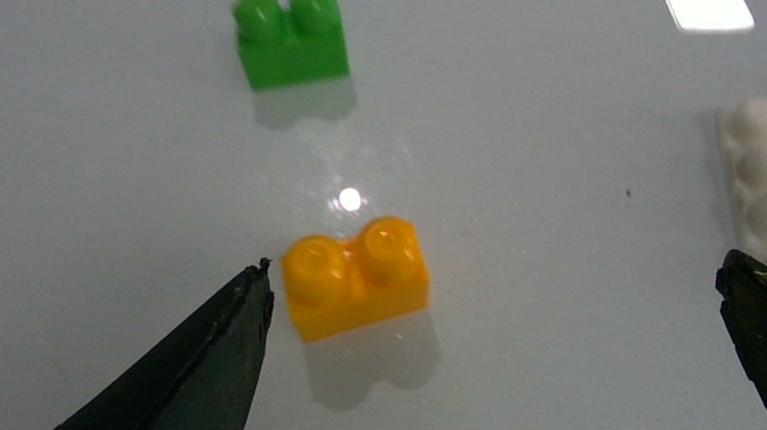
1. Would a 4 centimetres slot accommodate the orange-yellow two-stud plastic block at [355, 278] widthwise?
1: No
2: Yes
1
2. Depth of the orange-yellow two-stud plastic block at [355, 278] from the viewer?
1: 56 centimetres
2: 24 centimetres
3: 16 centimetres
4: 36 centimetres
2
